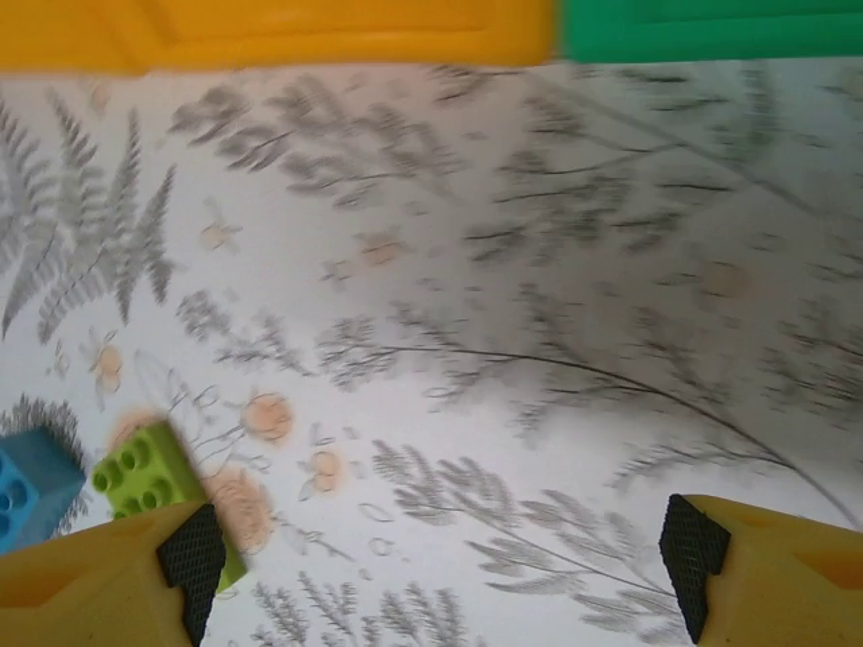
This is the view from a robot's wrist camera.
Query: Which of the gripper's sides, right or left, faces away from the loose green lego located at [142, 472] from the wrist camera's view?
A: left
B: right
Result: B
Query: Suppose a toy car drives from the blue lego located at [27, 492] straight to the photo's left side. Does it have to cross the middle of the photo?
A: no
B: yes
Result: A
